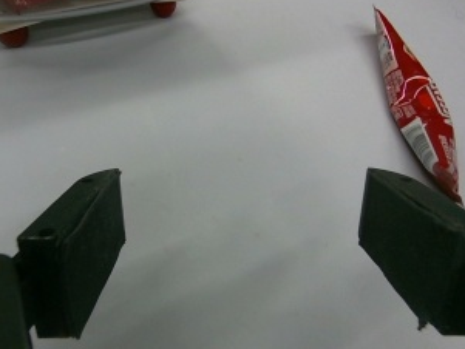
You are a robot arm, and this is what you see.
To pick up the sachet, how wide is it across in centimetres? 2.6 cm
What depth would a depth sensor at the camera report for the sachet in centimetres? 17.2 cm
